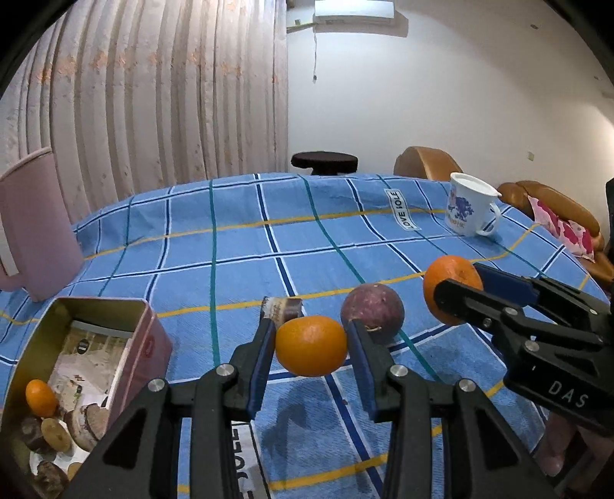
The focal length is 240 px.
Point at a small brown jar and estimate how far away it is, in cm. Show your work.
Pixel: (282, 307)
Edge pixels: (261, 313), (302, 313)
Size in pixels = 302 − 261 = 41 px
Real size ≈ 3.0 cm
Depth = focal length × real size / size in pixels = 240 × 3.0 / 41 = 17.6 cm
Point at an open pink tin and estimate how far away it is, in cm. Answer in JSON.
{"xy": [150, 338], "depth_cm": 13.5}
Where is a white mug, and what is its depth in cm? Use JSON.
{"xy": [470, 207], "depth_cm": 32.7}
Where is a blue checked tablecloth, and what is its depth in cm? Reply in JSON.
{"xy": [238, 246], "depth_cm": 29.8}
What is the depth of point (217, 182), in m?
0.355
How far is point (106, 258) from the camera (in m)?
0.268
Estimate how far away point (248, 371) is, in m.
0.078
